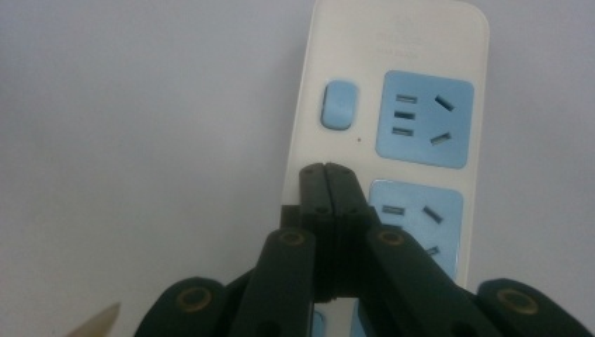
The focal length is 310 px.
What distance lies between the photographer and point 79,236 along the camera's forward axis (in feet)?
0.464

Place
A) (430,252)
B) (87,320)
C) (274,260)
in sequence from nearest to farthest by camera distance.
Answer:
1. (274,260)
2. (430,252)
3. (87,320)

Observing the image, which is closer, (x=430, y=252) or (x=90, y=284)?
(x=430, y=252)

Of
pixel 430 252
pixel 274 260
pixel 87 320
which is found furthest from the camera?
pixel 87 320

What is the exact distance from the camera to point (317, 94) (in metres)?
0.118

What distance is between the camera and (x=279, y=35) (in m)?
0.151

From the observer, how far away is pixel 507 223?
5.54 inches

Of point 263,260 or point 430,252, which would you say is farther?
point 430,252

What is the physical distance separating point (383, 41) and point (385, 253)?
8.8cm

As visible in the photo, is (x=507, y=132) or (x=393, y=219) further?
(x=507, y=132)

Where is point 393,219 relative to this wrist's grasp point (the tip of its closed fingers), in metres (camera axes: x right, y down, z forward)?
(0.027, 0.012, -0.001)

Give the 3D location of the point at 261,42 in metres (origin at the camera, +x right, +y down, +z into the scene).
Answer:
(-0.017, -0.062, 0.151)

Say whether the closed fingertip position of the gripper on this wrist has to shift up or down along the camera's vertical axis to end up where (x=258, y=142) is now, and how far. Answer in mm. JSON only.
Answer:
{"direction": "up", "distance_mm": 19}

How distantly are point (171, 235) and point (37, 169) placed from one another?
73mm

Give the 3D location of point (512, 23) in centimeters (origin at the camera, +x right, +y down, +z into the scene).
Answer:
(10.8, -7.3, 15.1)

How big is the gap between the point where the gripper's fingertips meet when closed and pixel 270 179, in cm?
3.8

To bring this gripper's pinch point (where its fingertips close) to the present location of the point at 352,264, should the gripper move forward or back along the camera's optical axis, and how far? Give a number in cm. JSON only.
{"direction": "back", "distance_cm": 3.4}

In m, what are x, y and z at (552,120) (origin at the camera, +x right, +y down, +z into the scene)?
(0.123, -0.023, 0.146)

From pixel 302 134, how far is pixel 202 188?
58 millimetres

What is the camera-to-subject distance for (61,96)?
0.148m

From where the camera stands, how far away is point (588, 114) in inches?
5.75

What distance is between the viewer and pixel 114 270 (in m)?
0.140

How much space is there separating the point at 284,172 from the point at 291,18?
0.077m

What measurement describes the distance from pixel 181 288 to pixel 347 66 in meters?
0.096

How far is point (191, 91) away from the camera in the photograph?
14.8 cm

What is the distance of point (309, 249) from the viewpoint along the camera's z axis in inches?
2.67

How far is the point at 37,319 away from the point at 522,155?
23.8 centimetres
